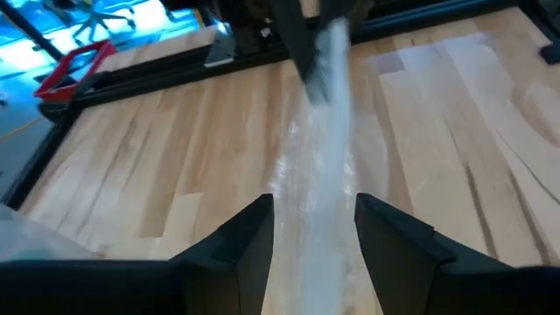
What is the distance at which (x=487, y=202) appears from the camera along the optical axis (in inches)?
9.38

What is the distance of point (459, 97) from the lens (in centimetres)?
30.9

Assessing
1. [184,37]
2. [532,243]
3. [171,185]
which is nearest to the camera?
[532,243]

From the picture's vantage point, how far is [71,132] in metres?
0.51

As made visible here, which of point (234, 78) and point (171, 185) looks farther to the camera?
point (234, 78)

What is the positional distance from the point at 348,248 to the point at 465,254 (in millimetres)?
200

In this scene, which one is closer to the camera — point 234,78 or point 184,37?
point 234,78

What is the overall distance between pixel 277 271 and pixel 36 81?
3.39m

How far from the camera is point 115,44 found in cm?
255.5

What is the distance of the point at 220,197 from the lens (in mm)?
325

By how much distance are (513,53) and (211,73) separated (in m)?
0.41

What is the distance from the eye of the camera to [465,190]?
250 mm

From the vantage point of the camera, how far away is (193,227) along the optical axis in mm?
311

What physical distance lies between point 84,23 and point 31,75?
0.73m

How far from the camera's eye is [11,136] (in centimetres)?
213.7

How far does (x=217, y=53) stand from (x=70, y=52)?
252.0 centimetres

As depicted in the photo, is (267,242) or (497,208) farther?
(497,208)

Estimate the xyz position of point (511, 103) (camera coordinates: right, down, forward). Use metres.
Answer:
(0.234, -0.058, 0.286)

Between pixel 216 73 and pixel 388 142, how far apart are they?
0.999 feet

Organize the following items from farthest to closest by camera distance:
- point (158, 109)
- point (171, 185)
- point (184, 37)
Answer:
point (184, 37)
point (158, 109)
point (171, 185)

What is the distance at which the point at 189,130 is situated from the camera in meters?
0.41

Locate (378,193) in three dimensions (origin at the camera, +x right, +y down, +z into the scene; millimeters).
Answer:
(92, 32, 272)

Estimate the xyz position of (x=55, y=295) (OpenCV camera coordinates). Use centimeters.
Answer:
(-2.9, 1.7, 3.6)
